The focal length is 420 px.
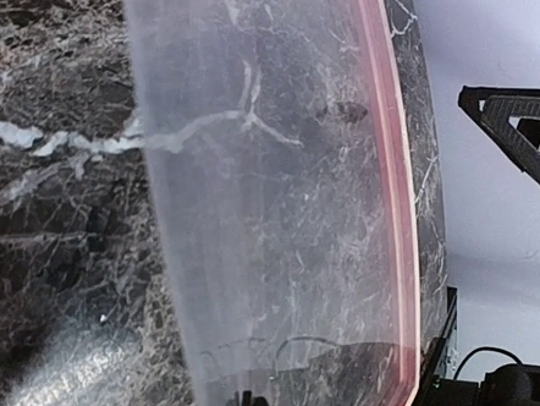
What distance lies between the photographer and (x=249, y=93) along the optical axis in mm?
178

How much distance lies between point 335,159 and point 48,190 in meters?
0.176

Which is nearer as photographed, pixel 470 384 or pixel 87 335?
pixel 87 335

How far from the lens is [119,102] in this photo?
12.2 centimetres

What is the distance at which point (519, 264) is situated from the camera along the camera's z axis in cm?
55.9

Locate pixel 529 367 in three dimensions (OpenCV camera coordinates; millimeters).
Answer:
(303, 188, 398)

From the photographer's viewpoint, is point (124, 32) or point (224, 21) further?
point (224, 21)

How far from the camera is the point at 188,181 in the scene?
0.484 ft

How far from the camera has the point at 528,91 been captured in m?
0.274

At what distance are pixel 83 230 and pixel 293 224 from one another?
0.114 metres

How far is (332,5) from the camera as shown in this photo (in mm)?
257

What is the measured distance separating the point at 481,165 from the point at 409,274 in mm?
299

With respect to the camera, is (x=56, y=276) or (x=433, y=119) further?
(x=433, y=119)

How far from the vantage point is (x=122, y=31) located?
0.122m

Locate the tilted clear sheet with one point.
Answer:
[253, 142]

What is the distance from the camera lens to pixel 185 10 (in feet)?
0.479

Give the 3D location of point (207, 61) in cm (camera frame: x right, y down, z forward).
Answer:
(-2.4, -5.5, 15.6)
